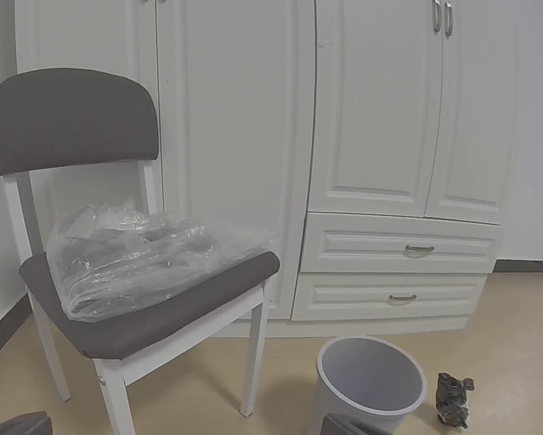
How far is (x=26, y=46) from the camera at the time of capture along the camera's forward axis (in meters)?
0.580

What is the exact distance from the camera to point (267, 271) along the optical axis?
510 mm

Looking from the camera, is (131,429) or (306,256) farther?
(306,256)

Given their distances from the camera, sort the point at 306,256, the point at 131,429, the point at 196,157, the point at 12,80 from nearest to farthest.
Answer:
the point at 131,429 < the point at 12,80 < the point at 196,157 < the point at 306,256

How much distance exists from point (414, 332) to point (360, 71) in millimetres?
913

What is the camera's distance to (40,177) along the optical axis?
67.9cm

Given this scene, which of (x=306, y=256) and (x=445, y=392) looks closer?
(x=445, y=392)

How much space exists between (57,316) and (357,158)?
31.73 inches

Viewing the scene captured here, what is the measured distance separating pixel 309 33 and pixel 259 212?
49.1 cm

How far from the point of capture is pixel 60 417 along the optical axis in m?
0.499

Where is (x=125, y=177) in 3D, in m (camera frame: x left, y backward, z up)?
(0.378, -0.731, 0.118)

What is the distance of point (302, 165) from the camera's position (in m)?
0.827

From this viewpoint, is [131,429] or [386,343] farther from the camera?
[386,343]

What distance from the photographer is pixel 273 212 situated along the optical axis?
0.847 meters

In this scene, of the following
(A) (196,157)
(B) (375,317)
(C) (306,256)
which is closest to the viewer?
(A) (196,157)

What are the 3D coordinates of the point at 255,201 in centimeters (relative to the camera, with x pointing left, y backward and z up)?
(4.3, -82.8, 4.4)

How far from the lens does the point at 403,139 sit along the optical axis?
868 millimetres

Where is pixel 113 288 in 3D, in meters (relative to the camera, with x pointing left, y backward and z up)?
(0.161, -0.272, -0.071)

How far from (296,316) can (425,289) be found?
0.477 metres

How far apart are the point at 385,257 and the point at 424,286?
227 millimetres

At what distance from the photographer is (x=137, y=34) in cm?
65.0

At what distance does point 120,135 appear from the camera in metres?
0.604

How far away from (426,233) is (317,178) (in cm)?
41.5
